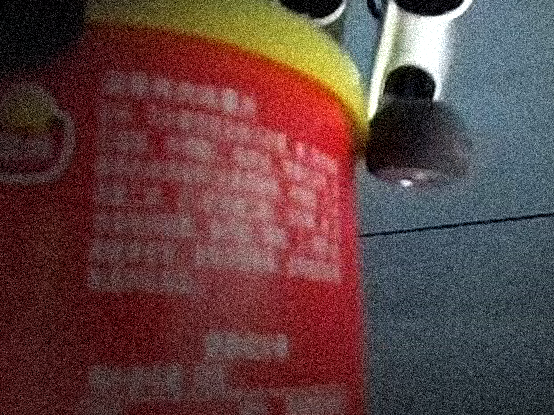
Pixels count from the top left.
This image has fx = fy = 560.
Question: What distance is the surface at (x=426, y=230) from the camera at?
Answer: Around 253 mm

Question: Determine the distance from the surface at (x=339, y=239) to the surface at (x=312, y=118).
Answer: Around 17 mm

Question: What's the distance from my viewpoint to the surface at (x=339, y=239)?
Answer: Around 79 mm

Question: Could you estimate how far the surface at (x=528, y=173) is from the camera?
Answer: Around 238 mm

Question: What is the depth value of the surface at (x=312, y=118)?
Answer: Around 78 mm

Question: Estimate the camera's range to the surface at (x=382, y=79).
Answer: Around 119 mm

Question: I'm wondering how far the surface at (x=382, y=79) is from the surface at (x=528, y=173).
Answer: Around 144 mm

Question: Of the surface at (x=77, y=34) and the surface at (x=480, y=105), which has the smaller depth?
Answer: The surface at (x=77, y=34)

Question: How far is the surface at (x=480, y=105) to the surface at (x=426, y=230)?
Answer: Around 58 mm

